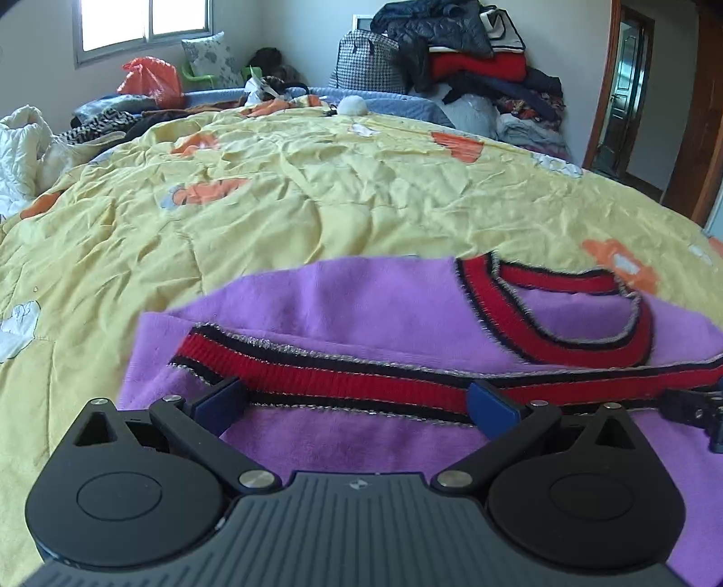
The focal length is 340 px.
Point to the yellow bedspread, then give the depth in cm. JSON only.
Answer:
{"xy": [316, 194], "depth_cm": 31.0}

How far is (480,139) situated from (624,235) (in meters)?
0.33

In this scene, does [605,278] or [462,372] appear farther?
[605,278]

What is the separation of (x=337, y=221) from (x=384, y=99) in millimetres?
663

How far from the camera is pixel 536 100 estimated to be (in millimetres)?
1407

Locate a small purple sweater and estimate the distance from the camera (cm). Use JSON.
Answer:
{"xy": [362, 298], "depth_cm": 19.5}

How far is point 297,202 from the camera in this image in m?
0.28

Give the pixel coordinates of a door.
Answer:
(628,90)

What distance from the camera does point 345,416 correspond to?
13.4 centimetres

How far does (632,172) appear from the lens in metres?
2.61

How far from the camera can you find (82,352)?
0.16 meters

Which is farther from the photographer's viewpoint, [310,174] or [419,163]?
[419,163]

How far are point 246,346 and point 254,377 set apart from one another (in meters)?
0.02

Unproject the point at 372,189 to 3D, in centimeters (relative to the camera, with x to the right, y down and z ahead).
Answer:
(1.5, -11.0, 31.5)

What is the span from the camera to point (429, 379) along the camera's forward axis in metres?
0.15

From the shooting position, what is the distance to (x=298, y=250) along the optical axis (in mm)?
234

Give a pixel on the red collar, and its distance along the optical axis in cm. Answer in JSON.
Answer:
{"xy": [565, 307], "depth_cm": 18.7}

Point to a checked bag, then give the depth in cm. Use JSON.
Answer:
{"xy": [366, 63], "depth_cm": 142.1}

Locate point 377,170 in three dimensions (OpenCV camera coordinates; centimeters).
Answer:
(2.3, -14.9, 35.7)

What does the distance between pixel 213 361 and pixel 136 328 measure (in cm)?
7.4

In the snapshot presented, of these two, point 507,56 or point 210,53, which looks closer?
point 507,56

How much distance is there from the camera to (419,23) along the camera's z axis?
1347mm

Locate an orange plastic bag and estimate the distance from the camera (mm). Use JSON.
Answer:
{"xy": [152, 81], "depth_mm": 962}
